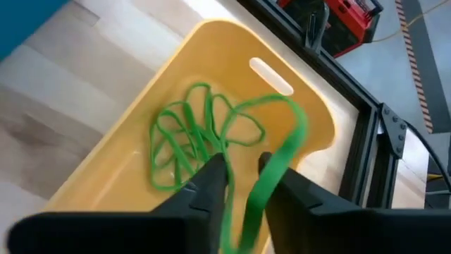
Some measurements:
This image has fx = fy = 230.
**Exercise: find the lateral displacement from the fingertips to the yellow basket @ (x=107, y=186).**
left by 10.1 centimeters

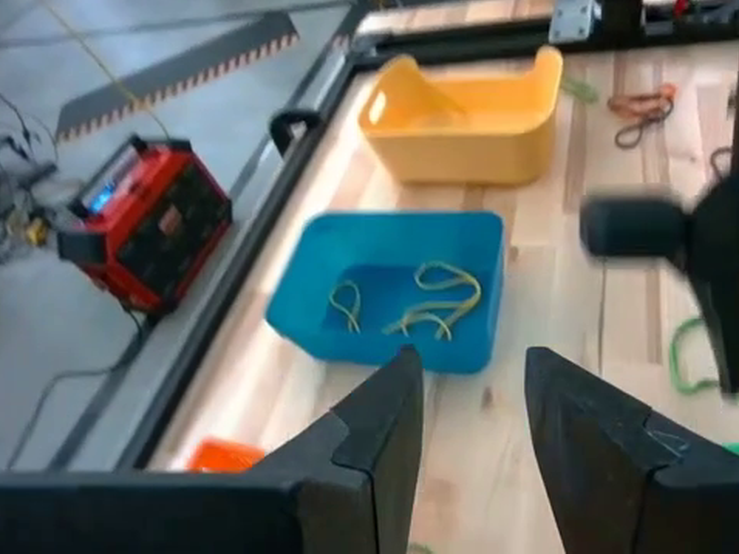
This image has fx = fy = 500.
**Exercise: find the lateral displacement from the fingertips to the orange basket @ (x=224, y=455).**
left by 15.8 centimeters

